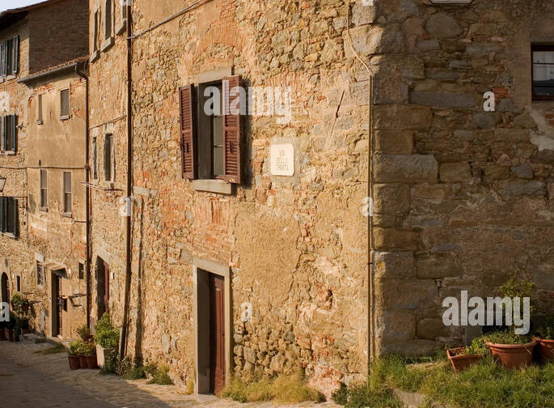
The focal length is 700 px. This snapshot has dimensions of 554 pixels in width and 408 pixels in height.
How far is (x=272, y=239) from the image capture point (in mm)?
8446

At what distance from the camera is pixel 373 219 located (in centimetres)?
687

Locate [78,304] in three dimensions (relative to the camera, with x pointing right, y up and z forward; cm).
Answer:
(-500, -251, 1762)

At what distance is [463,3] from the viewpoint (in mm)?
6729

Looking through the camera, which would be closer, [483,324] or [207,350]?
[483,324]

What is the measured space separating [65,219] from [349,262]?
13.5 meters

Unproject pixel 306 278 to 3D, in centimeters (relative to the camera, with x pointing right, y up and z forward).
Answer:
(33, -82, 788)

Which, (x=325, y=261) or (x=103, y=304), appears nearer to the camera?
(x=325, y=261)

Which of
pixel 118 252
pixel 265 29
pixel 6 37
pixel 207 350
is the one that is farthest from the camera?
pixel 6 37

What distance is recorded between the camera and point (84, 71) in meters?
17.6

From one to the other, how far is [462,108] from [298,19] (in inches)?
85.7

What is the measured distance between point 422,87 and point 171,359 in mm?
6586

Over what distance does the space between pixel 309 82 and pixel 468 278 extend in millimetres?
2643

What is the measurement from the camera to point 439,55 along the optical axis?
266 inches

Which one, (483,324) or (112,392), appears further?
(112,392)

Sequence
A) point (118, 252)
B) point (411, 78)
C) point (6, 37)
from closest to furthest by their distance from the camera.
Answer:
point (411, 78) < point (118, 252) < point (6, 37)

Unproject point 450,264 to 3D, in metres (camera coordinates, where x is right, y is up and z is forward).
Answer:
(1.67, -0.57, 6.90)

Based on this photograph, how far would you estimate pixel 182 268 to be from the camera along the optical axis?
1091 cm

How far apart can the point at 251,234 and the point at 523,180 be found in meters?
3.41

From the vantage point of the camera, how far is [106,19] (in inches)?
596

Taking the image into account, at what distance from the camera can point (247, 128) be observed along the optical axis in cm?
885

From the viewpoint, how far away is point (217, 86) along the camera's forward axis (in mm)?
9598

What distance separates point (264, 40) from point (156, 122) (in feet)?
12.8
